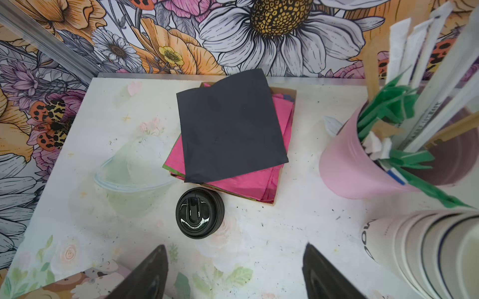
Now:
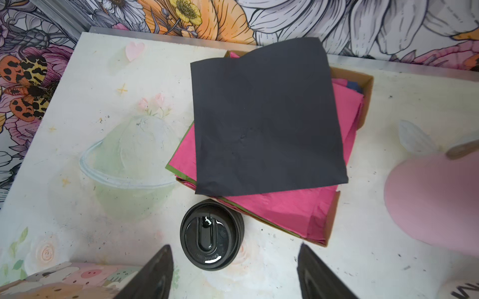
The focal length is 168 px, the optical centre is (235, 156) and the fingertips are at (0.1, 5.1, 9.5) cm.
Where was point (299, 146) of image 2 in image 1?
[254, 141]
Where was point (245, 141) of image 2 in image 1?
[217, 142]
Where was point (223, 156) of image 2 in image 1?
[203, 155]
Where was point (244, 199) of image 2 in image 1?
[220, 182]
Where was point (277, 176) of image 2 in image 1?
[241, 163]
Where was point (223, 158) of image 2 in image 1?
[203, 156]
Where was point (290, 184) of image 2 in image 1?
[250, 167]
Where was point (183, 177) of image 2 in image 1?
[175, 173]
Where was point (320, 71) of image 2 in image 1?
[263, 90]
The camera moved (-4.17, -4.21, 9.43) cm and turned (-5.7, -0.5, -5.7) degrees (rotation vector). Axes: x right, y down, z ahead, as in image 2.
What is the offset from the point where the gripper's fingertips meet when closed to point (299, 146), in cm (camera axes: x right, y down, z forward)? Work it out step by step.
Match in image 1: (254, 141)
Lens distortion: small
With the camera's turn undone = (254, 141) rotated by (5.7, 0.5, 5.7) degrees = (258, 126)
Disparity in x = 258 - 299 = -41 px
Pixels from centre = 258 - 235 = 23 px
Depth = (focal length · move right - pixels from centre · move ahead) / disparity = (168 · (-4.17) - 23 · 9.43) / (-41) = (-700.56 - 216.89) / (-41) = -917.45 / (-41) = 22.4 cm
Right of the camera = (x - centre x) · depth / focal length = (299 - 235) · 22.4 / 168 = 8.5 cm
Down from the camera = (y - centre y) · depth / focal length = (146 - 156) · 22.4 / 168 = -1.3 cm
Offset = (right, down, depth) - fingertips = (8.5, -1.3, 22.4) - (0.1, 5.1, 9.5) = (8.4, -6.4, 12.9) cm
If I closed now, would that point be between the fingertips? no
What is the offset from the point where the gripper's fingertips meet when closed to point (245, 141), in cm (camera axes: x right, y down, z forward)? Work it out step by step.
Match in image 1: (217, 142)
Lens distortion: small
With the camera's turn undone = (217, 142) rotated by (5.7, 0.5, 5.7) degrees = (221, 123)
Disparity in x = 221 - 245 = -24 px
Pixels from centre = 221 - 235 = -14 px
Depth = (focal length · move right - pixels from centre · move ahead) / disparity = (168 · (-4.17) - (-14) · 9.43) / (-24) = (-700.56 - (-132.02)) / (-24) = -568.54 / (-24) = 23.7 cm
Right of the camera ≈ 1.4 cm
Down from the camera ≈ -1.9 cm
Offset = (right, down, depth) - fingertips = (1.4, -1.9, 23.7) - (0.1, 5.1, 9.5) = (1.3, -7.0, 14.2) cm
If I closed now, would that point be between the fingertips? no
